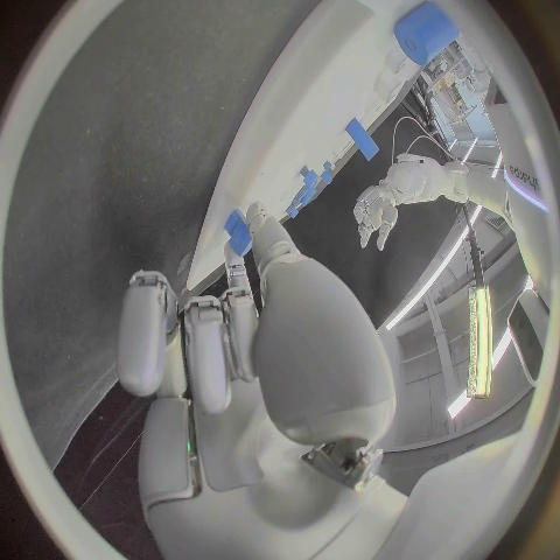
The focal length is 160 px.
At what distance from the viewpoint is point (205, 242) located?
4.22 inches

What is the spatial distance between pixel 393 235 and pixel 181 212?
1.34 meters

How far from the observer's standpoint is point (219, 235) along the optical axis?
123 mm

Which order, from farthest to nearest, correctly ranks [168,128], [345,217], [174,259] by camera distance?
[345,217]
[174,259]
[168,128]

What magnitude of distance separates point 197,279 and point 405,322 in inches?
136.39

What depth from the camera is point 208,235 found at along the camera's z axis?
0.336 ft

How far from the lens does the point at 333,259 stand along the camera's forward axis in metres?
1.05

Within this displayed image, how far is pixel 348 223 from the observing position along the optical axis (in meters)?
0.98

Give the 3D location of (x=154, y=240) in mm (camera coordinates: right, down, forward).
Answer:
(-62, -16, 66)

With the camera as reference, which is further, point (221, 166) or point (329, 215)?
point (329, 215)

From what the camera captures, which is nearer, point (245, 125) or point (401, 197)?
point (245, 125)

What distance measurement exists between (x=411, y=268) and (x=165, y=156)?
1.54 meters

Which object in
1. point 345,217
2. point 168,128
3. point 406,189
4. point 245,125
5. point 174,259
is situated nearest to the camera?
point 168,128

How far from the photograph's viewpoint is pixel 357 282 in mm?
1083

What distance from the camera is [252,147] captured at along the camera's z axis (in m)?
0.06

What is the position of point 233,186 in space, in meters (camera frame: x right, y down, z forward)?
(-0.023, -0.042, 0.081)

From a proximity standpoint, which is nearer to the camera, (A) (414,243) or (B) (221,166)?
(B) (221,166)

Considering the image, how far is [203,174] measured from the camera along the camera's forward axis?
0.210 feet

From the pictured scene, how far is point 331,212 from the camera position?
0.97 metres

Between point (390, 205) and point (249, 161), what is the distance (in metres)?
0.39

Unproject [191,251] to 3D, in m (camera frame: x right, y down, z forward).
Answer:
(-0.064, -0.018, 0.112)

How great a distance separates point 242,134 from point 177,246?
0.07 metres

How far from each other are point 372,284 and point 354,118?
1204mm
